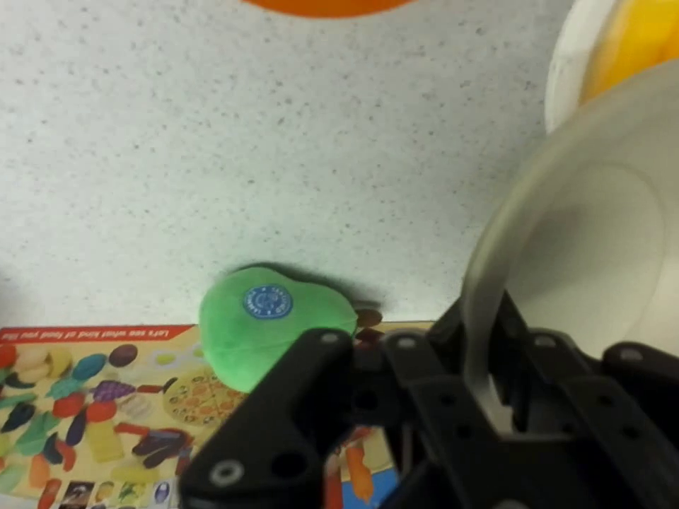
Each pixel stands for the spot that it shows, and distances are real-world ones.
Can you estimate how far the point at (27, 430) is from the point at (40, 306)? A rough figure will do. Around 7 cm
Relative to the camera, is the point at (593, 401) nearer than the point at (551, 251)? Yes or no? Yes
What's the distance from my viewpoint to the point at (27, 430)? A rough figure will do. Around 29 cm
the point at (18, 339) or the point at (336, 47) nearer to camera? The point at (336, 47)
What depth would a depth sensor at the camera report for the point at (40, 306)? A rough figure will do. Around 32 cm
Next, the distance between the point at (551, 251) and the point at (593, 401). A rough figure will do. Around 9 cm
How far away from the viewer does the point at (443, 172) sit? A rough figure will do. Around 23 cm
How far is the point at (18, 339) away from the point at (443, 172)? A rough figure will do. Around 28 cm
